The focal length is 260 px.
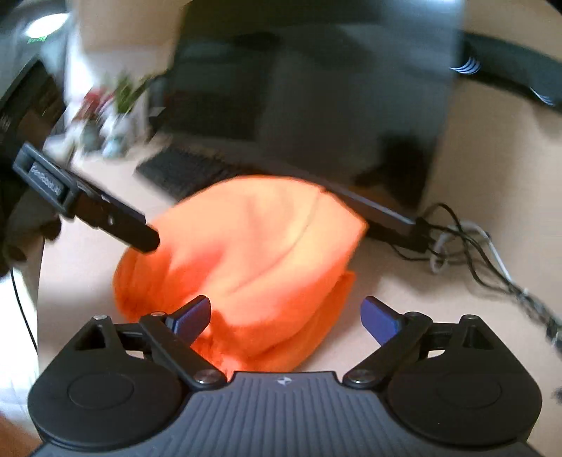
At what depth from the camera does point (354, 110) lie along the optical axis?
25.7cm

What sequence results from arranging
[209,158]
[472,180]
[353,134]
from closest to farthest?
[353,134] < [472,180] < [209,158]

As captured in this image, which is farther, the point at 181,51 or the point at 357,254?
the point at 181,51

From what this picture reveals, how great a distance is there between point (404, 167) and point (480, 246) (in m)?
0.223

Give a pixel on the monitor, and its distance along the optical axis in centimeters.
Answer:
(316, 88), 28.6 centimeters

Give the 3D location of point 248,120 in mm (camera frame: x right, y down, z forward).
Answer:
(-51, -187, 383)

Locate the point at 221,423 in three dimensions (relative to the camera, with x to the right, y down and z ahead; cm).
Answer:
(-1.1, 3.3, 4.1)

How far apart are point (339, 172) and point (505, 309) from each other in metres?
0.284

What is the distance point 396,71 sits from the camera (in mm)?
211

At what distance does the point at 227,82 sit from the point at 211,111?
67 millimetres

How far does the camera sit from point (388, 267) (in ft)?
1.072

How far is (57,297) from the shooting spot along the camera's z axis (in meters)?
0.214

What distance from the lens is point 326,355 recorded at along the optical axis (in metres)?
0.207

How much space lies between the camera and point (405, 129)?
22.2 centimetres

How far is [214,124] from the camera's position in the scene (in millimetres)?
458

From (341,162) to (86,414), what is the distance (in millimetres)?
297

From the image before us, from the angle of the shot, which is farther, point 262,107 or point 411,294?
point 262,107

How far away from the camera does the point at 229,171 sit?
17.08 inches
